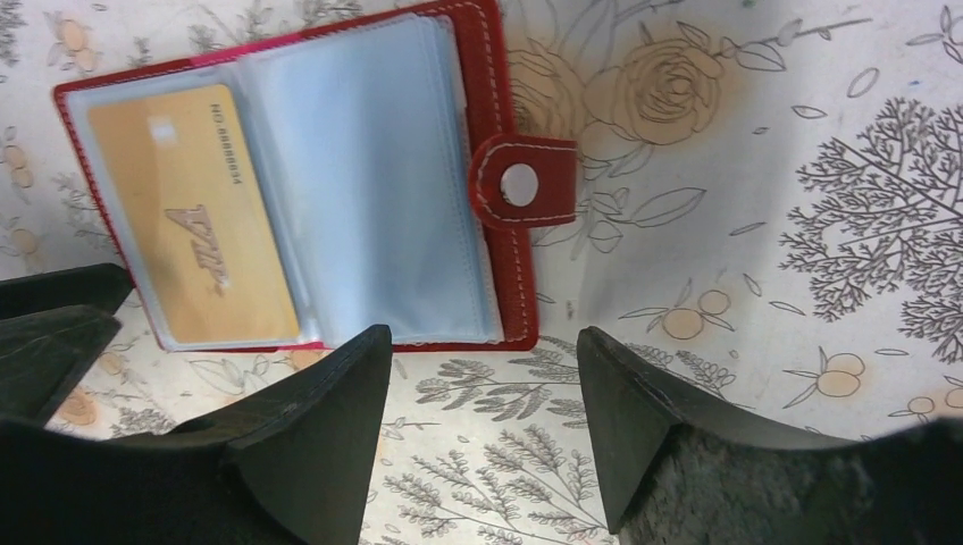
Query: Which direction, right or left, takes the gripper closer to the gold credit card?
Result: Left
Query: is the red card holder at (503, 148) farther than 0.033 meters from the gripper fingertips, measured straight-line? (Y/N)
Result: Y
